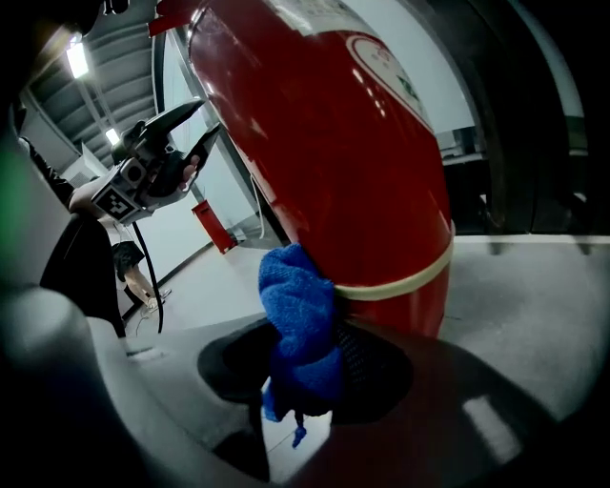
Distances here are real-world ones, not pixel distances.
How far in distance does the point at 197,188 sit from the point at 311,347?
2.636 metres

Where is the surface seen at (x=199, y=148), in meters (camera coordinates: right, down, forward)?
(-0.137, -0.125, 0.143)

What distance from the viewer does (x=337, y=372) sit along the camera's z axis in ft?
0.214

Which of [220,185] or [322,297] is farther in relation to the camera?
[220,185]

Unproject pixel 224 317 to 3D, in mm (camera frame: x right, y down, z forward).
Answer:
(-277, 254, 428)

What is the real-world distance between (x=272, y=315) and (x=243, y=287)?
1.834 ft

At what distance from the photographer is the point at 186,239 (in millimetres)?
3269

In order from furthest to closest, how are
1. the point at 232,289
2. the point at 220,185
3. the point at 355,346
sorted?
the point at 220,185, the point at 232,289, the point at 355,346

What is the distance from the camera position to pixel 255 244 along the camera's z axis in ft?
3.299

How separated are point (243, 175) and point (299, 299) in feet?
2.037

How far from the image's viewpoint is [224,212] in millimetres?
1428

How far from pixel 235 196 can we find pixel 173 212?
3.583 meters

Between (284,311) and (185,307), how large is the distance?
0.969 meters

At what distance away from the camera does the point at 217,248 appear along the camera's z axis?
141.1 centimetres

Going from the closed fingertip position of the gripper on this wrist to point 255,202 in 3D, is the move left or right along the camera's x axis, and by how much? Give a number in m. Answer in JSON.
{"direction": "left", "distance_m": 0.209}

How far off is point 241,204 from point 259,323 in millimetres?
1038

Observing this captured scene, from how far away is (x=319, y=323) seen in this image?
0.253 feet

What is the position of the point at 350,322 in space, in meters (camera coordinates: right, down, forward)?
(0.028, 0.049, 0.081)

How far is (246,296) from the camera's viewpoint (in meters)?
0.490

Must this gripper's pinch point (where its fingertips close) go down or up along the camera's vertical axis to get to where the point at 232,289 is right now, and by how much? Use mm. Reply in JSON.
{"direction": "down", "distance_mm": 154}

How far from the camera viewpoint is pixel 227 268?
0.941 metres

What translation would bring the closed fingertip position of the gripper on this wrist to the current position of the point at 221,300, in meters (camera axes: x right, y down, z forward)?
(-0.352, 0.192, 0.444)

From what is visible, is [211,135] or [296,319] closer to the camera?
[296,319]

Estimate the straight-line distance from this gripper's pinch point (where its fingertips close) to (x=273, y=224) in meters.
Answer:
0.548

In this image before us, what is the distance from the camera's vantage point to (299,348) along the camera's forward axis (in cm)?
6.9

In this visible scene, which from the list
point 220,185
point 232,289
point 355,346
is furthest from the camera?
point 220,185

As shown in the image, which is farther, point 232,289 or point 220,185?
point 220,185
